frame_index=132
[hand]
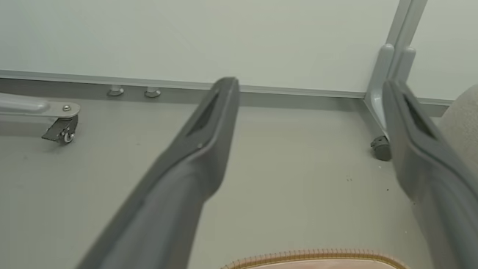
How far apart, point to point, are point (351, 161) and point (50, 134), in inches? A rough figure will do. 25
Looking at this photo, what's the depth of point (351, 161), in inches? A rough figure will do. 34
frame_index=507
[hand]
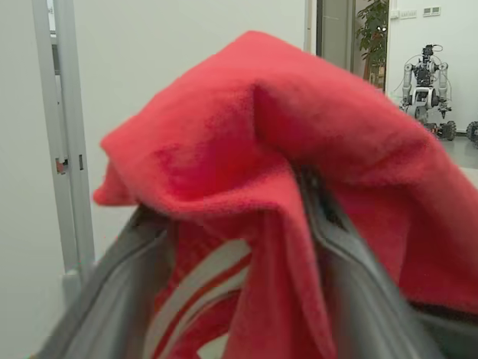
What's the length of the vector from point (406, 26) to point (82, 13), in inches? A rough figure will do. 155
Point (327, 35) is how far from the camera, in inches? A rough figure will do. 183
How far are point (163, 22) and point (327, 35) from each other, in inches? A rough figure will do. 165
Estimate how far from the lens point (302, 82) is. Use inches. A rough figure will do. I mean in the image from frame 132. 37
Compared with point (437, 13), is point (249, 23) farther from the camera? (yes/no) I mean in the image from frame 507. no
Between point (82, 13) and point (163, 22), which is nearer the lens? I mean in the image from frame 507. point (82, 13)
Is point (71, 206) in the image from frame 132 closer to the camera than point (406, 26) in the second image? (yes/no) yes
